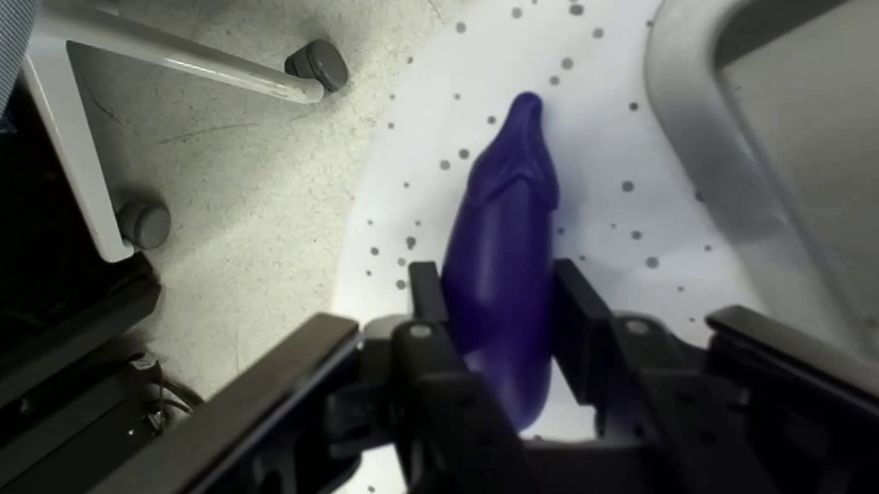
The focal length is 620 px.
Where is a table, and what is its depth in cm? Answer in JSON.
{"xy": [605, 147], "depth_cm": 16.4}
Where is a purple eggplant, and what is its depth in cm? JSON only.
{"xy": [502, 252], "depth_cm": 15.0}
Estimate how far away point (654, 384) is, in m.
0.10
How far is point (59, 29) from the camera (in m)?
0.65
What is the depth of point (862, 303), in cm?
21.0
